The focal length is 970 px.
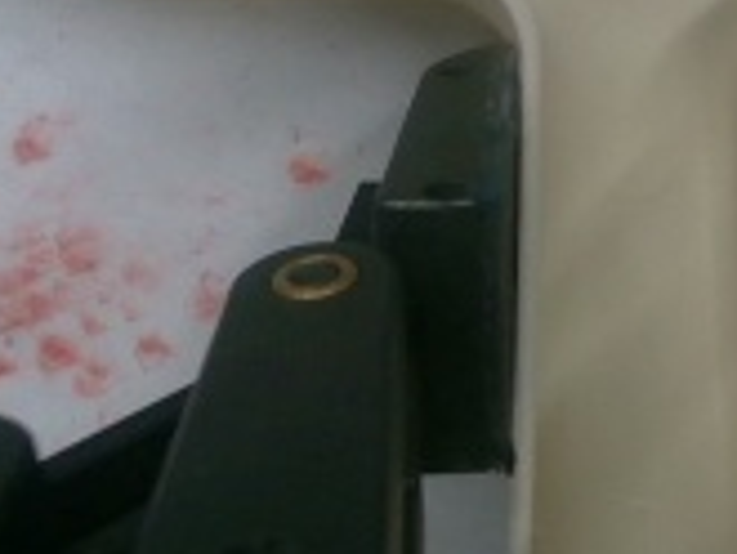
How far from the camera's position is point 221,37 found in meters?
0.122

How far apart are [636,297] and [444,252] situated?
0.035 metres

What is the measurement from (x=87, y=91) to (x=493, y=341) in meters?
0.072

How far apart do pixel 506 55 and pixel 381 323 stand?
37mm

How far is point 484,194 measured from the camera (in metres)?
0.070

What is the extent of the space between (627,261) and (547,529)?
0.091 feet

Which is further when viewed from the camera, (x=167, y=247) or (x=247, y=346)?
(x=167, y=247)

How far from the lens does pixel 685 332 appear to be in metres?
0.096

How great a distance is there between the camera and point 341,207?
0.116 meters

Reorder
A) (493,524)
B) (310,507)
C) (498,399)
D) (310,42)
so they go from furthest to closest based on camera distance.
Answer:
1. (310,42)
2. (493,524)
3. (498,399)
4. (310,507)

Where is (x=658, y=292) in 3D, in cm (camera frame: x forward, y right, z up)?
(9.7, 3.0, -0.2)

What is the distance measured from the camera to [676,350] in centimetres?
9.5

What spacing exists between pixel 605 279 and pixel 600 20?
0.029m

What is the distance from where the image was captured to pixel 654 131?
0.099 m

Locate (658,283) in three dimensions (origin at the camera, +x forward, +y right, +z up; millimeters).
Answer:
(97, 30, -1)

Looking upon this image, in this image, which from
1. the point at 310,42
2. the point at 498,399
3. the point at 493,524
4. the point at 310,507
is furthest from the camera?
the point at 310,42

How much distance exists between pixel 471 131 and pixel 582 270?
0.026 metres

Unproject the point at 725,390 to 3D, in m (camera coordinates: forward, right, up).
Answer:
(0.094, 0.036, -0.012)

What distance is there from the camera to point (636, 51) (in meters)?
0.101

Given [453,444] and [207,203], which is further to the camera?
[207,203]

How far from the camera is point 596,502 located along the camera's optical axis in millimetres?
94

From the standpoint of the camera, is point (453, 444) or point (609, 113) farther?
point (609, 113)

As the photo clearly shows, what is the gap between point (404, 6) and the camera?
0.111 m
